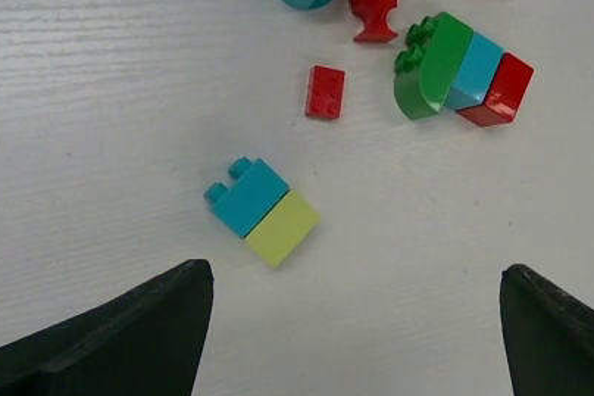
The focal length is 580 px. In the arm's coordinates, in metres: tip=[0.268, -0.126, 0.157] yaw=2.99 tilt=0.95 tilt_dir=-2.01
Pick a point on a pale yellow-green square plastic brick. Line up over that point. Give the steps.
Pale yellow-green square plastic brick: pixel (293, 218)
Going straight down, the gripper lands at: (267, 248)
Offset right in the image ≈ 0.011 m
Offset up in the image ≈ 0.014 m
Image right, in the arm's axes = (cos(yaw), sin(yaw)) = (cos(2.99), sin(2.99)) = (-0.989, 0.151)
Image up, in the arm's axes = (-sin(yaw), cos(yaw)) = (-0.151, -0.989)
Move = offset right × image right + offset up × image up = 0.011 × (-0.989, 0.151) + 0.014 × (-0.151, -0.989) = (-0.013, -0.012) m
New position = tip + move = (0.268, -0.126) + (-0.013, -0.012) = (0.255, -0.138) m
Length of the move = √((-0.013)² + (-0.012)²) = 0.018 m
Lined up to begin with (within 0.02 m)? 0.018 < 0.02, so yes
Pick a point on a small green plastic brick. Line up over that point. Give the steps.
Small green plastic brick: pixel (427, 66)
Going straight down, the gripper lands at: (267, 248)
Offset right in the image ≈ 0.075 m
Offset up in the image ≈ 0.086 m
Image right, in the arm's axes = (cos(yaw), sin(yaw)) = (cos(2.99), sin(2.99)) = (-0.989, 0.151)
Image up, in the arm's axes = (-sin(yaw), cos(yaw)) = (-0.151, -0.989)
Move = offset right × image right + offset up × image up = 0.075 × (-0.989, 0.151) + 0.086 × (-0.151, -0.989) = (-0.087, -0.074) m
New position = tip + move = (0.268, -0.126) + (-0.087, -0.074) = (0.181, -0.200) m
Length of the move = √((-0.087)² + (-0.074)²) = 0.114 m
Lined up to begin with (within 0.02 m)? 0.114 ≥ 0.02, so no
